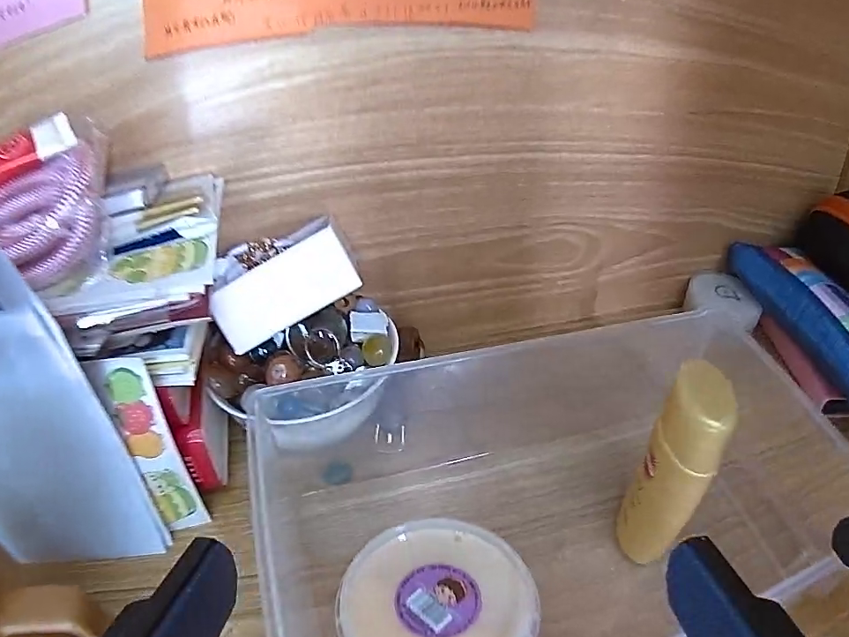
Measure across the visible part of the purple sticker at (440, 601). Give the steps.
Real span: about 2.8 cm
Edge pixels: (395, 601), (480, 601)
Apparent span = 480 - 395 = 85 px
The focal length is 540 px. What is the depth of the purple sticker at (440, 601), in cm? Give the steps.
Depth = focal length * real span / apparent span = 540 * 2.8 / 85 = 17.8 cm
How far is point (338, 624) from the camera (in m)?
0.163
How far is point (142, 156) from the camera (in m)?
0.237
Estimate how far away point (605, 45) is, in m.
0.266
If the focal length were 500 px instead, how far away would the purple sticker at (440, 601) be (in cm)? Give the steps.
Depth = focal length * real span / apparent span = 500 * 2.8 / 85 = 16.5 cm
